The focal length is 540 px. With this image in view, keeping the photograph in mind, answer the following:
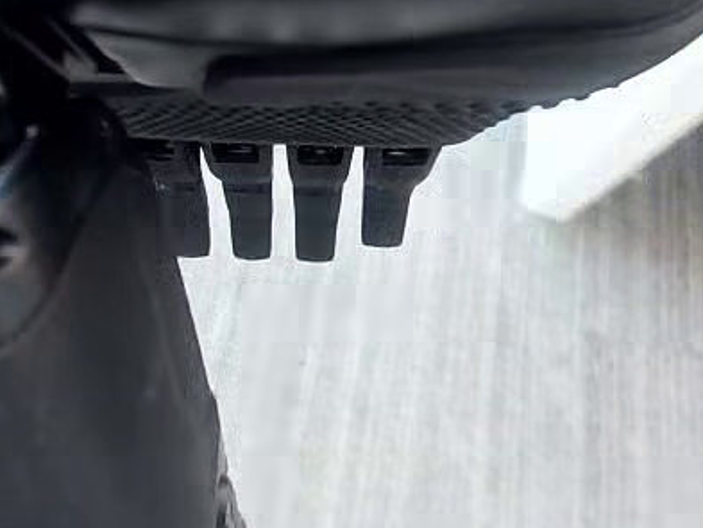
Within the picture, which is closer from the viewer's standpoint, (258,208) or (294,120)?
(294,120)

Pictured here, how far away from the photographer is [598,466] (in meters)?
0.647

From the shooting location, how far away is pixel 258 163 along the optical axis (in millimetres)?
126

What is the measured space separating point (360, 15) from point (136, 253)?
38mm

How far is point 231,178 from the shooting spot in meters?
0.128

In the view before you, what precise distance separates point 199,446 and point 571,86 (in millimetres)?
75

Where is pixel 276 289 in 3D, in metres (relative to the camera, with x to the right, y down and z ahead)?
(-0.096, 0.032, 0.671)

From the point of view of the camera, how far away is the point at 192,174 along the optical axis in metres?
0.127

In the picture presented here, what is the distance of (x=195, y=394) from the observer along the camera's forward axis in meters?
0.088

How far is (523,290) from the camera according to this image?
689 mm

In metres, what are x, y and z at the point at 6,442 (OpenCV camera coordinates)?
(-0.035, 0.018, 0.052)

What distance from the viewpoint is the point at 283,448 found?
0.628m

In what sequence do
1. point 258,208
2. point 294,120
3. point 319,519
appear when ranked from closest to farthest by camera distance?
1. point 294,120
2. point 258,208
3. point 319,519

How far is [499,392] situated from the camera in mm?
658

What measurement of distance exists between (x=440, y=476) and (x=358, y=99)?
62.7 cm

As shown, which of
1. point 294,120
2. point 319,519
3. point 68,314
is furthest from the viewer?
point 319,519

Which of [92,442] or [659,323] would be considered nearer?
[92,442]

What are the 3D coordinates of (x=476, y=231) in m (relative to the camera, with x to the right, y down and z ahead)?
(0.157, -0.042, 0.705)

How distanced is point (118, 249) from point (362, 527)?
62.6 centimetres

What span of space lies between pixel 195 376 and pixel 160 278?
0.024 m

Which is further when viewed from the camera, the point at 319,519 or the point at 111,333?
the point at 319,519

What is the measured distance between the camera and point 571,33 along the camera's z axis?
0.058 meters
